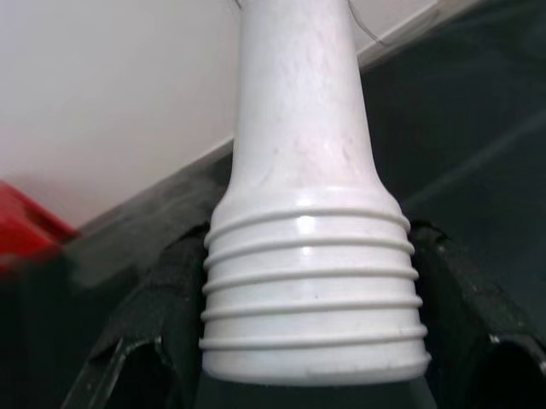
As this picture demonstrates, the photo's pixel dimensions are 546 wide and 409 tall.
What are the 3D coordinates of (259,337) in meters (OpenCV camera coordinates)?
(-0.003, 0.025, 0.063)

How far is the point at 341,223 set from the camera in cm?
6.9

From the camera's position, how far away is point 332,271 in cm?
6.4

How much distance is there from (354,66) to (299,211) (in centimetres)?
5.2

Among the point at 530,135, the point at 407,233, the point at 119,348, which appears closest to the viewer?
the point at 119,348

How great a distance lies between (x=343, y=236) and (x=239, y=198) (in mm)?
25

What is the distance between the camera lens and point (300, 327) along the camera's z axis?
6.2 cm

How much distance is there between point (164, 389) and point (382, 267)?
0.153 ft

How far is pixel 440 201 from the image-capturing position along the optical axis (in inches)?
7.38

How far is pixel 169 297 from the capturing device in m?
0.067

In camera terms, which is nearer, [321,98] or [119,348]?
[119,348]

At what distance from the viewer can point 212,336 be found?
0.070 metres

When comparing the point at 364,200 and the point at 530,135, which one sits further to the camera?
the point at 530,135

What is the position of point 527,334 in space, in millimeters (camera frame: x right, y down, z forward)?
(42, 22, 57)

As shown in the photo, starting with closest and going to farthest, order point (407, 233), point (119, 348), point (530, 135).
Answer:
point (119, 348) → point (407, 233) → point (530, 135)

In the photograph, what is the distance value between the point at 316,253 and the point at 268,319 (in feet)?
0.050

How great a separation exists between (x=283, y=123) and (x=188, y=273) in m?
0.041

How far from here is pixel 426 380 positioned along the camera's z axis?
0.072m

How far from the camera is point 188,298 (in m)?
0.070

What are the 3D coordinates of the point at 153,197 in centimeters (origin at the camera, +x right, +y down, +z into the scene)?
(-10.1, -0.3, 29.0)

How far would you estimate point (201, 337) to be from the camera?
0.244ft

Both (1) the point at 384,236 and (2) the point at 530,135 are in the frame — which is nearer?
(1) the point at 384,236

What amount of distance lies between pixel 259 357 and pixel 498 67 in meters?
0.282
